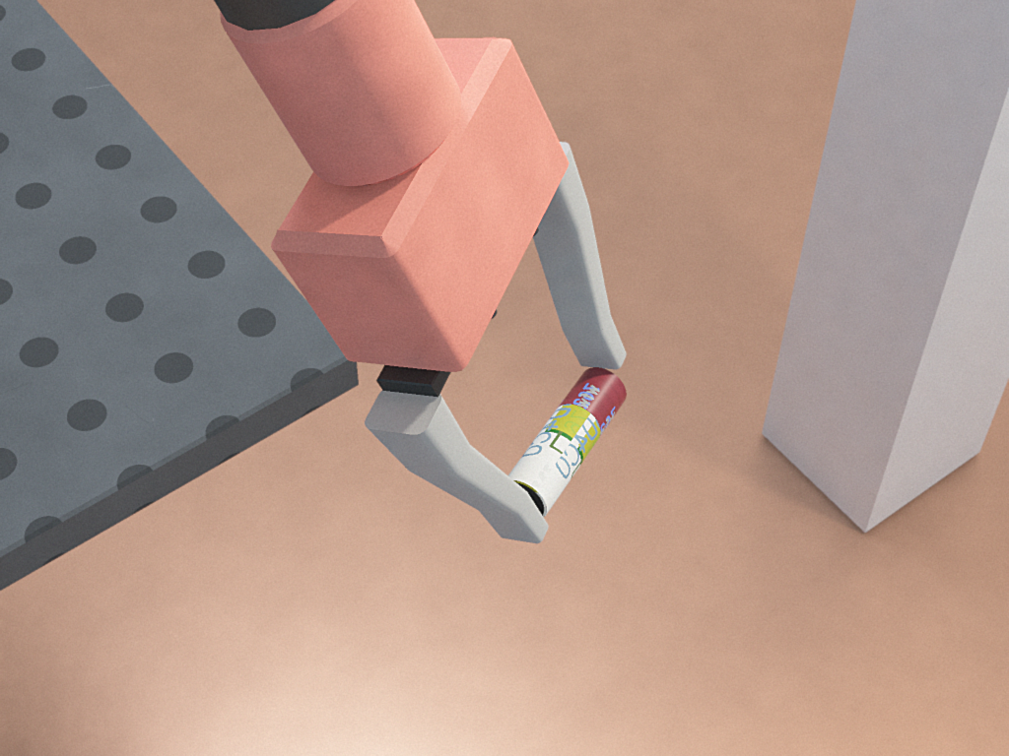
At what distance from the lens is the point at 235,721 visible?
1.816 meters

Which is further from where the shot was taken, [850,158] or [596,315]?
[850,158]

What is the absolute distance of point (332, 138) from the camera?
48.3 cm

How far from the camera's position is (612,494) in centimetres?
199.2

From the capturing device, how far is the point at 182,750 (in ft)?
5.889

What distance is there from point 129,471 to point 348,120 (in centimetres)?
45.6

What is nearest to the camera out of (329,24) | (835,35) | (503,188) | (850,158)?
(329,24)

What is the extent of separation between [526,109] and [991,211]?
1.131m

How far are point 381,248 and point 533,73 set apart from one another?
6.464 ft

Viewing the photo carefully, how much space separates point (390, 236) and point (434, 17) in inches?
80.88

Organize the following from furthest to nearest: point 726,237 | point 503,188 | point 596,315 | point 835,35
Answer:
point 835,35, point 726,237, point 596,315, point 503,188

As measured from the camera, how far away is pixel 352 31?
459 millimetres

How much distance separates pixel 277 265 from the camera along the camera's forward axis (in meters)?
2.196

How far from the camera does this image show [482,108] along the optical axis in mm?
513

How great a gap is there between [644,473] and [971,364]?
39.6cm

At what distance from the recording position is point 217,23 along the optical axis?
8.103 feet

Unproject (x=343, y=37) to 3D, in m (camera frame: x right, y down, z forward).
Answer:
(-0.042, -0.089, 0.459)

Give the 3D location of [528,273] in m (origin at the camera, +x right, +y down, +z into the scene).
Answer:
(0.030, -0.131, 2.193)

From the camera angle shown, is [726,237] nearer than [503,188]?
No

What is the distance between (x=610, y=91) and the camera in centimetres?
239.5

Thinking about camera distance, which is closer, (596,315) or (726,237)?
(596,315)

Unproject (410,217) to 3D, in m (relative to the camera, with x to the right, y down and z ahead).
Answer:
(-0.026, -0.045, 0.489)

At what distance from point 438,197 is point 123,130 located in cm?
58.8
